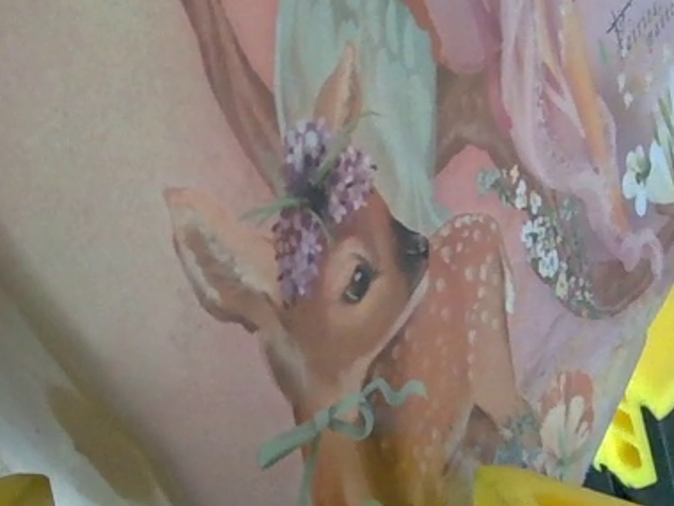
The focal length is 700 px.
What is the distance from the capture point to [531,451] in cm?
10.5

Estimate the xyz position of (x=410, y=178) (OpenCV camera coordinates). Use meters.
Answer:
(0.008, -0.008, 0.078)

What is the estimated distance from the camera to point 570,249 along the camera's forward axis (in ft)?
0.357

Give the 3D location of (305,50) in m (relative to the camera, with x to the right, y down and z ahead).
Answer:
(-0.003, -0.019, 0.066)

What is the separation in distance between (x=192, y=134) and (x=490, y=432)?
2.33 inches

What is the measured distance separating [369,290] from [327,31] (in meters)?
0.027

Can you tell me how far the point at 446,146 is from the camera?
0.083 m

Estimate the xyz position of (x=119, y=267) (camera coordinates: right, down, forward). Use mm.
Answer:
(-19, 1, 58)

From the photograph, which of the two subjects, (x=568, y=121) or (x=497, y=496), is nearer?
(x=497, y=496)

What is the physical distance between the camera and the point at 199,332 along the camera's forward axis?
0.062m

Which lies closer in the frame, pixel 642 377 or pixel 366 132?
pixel 366 132

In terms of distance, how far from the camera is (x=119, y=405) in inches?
2.41

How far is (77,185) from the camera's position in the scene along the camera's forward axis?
0.180 ft

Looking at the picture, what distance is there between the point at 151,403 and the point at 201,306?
0.033ft

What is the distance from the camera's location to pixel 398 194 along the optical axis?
77 mm

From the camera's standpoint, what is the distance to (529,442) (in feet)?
0.341

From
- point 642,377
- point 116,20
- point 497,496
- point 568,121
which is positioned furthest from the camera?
point 642,377

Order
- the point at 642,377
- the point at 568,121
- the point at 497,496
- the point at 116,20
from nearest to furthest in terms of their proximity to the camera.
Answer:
1. the point at 116,20
2. the point at 497,496
3. the point at 568,121
4. the point at 642,377

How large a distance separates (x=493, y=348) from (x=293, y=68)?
0.158ft

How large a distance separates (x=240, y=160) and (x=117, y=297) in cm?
1.6

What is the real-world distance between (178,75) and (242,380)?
0.094 ft

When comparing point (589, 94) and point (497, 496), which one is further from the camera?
point (589, 94)

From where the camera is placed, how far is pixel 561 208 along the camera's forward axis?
0.106 metres
